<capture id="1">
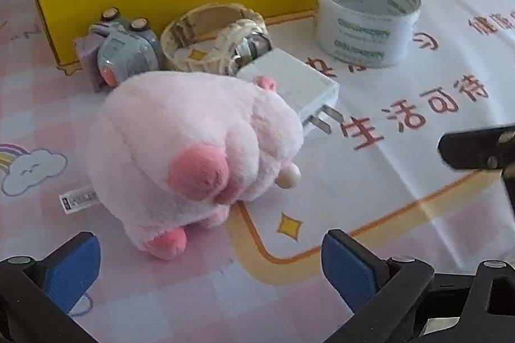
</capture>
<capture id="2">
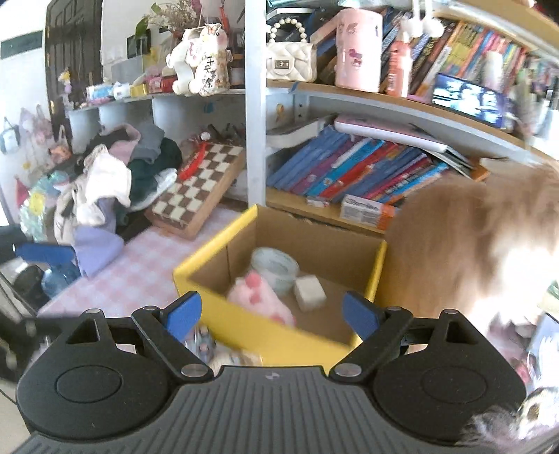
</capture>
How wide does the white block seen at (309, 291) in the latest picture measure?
About 4.8cm, judging by the image.
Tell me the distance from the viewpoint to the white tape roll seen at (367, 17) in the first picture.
Looks like 26.6cm.
